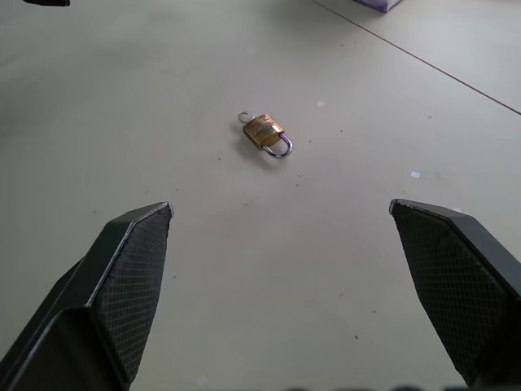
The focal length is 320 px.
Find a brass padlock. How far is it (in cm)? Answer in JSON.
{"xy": [261, 129], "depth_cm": 24.9}
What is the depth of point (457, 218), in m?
0.074
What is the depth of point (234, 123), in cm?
26.6
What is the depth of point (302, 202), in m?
0.218
